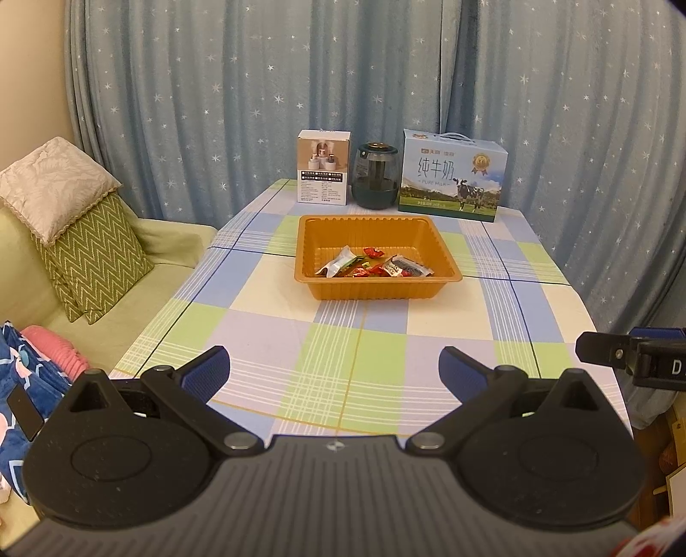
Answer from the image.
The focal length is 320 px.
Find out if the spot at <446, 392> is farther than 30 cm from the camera Yes
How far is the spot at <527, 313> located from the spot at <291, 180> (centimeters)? 79 cm or so.
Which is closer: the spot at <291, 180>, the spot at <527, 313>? The spot at <527, 313>, by the look of it.
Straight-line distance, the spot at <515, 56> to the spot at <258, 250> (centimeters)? I'd say 92 cm.
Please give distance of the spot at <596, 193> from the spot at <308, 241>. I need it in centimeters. I'd say 109 cm.
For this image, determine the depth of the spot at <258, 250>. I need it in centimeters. It's roughly 67 cm from the lens.
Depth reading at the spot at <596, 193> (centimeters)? That's 88 cm.
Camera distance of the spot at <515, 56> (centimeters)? It's 68 cm away.
